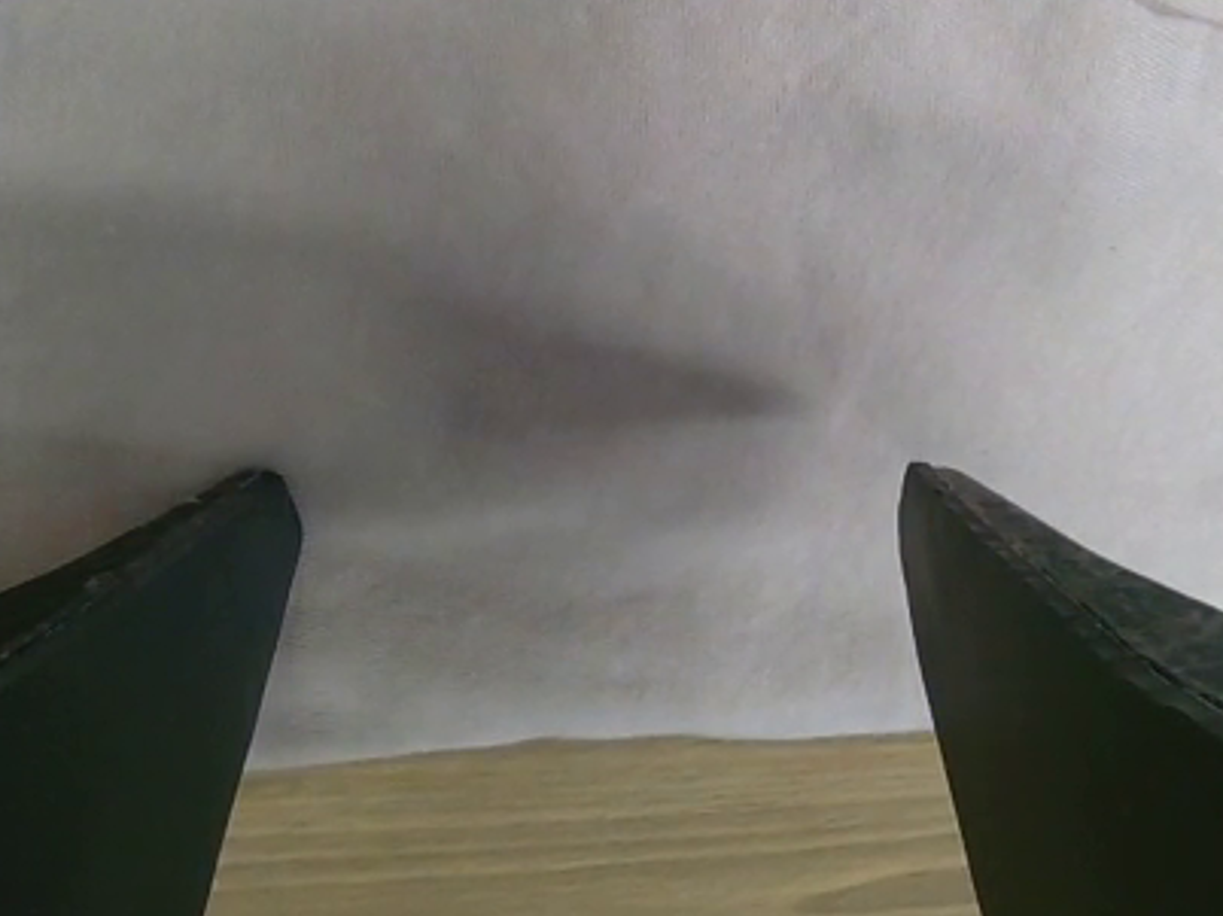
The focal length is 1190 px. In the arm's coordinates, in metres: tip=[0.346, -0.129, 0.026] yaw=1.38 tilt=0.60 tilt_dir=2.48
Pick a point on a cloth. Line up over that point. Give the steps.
Cloth: at (585, 86)
Going straight down, the gripper lands at: (568, 451)
Error right in the picture: about 0.003 m
Error up in the picture: about 0.048 m
Picture right, in the arm's axes = (cos(yaw), sin(yaw)) = (cos(1.38), sin(1.38)) = (0.190, 0.982)
Picture up, in the arm's axes = (-sin(yaw), cos(yaw)) = (-0.982, 0.190)
Move = error right * picture right + error up * picture up = 0.003 * (0.190, 0.982) + 0.048 * (-0.982, 0.190) = (-0.047, 0.012) m
New position = tip + move = (0.346, -0.129) + (-0.047, 0.012) = (0.299, -0.117) m
Length of the move = sqrt((-0.047)^2 + 0.012^2) = 0.049 m
Already lined up (within 0.02 m)? 0.049 >= 0.02, so no
